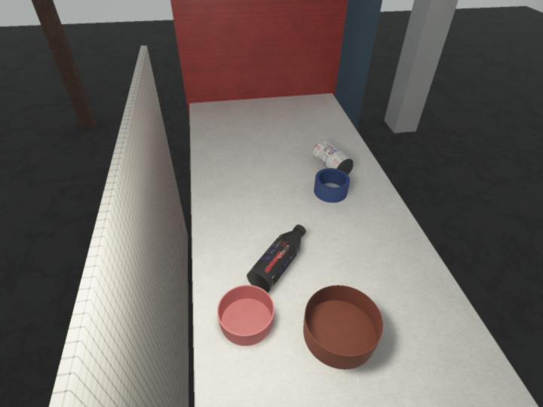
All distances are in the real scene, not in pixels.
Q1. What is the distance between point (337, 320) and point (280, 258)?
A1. 6.7 inches

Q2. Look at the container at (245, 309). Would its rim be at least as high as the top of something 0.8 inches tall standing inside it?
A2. Yes

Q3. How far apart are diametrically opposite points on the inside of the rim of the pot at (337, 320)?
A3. 5.7 inches

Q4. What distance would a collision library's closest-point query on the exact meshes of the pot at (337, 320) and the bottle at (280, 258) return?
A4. 3.4 inches

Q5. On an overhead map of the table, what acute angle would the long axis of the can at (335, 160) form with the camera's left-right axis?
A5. 59°

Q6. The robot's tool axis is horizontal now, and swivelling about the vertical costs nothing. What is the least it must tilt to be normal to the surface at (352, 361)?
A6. 1°

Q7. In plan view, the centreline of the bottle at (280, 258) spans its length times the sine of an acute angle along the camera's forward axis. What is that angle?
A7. 57°

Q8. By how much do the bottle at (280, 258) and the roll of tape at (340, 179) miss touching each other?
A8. 6.1 inches

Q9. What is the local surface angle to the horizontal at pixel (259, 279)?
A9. 89°

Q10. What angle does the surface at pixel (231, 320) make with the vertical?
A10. 90°

